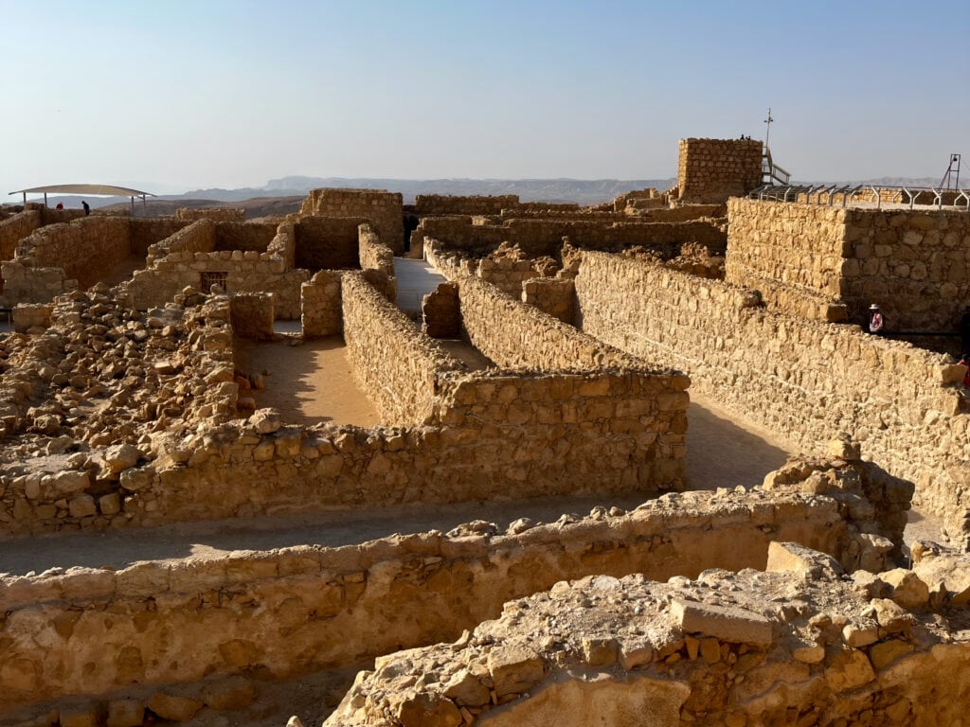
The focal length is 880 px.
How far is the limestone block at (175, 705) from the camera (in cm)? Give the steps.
Edge pixels: (148, 701), (201, 708)
Real size ≈ 27.8 cm
Apparent size = sqrt((201 - 148)^2 + (708 - 701)^2) = 53 px
Depth = focal length * real size / apparent size = 880 * 27.8 / 53 = 461.6 cm
